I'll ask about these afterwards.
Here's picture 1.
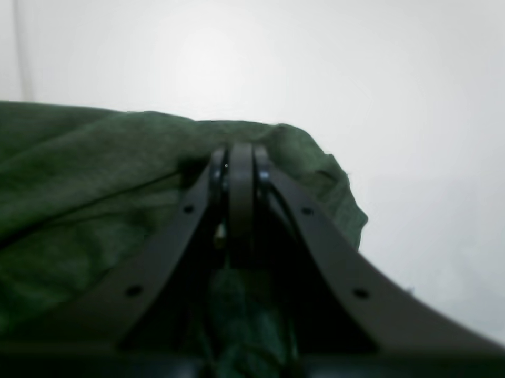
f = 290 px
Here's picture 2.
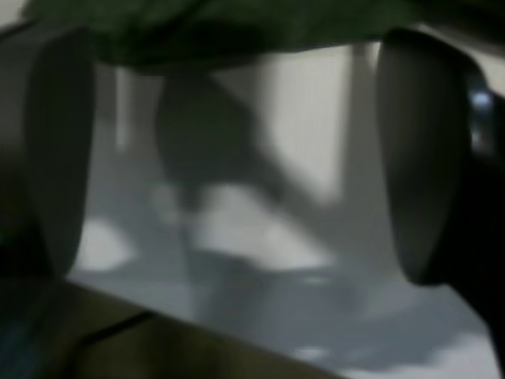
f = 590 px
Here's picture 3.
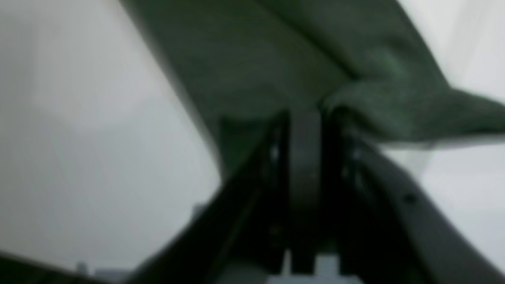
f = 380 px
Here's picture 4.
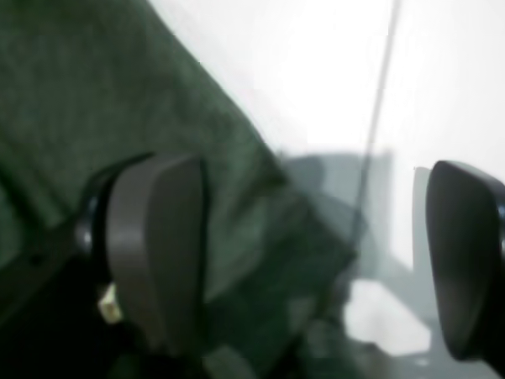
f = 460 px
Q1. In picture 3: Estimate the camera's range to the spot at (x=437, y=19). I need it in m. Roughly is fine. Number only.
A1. 0.12

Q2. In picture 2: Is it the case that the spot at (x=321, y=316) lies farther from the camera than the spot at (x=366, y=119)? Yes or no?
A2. Yes

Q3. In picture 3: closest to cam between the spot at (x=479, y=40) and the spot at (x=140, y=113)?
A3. spot at (x=479, y=40)

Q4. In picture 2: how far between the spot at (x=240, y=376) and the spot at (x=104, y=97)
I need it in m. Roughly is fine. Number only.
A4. 0.09

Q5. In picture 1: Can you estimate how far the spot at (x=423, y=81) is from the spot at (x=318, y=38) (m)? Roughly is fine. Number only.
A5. 0.05

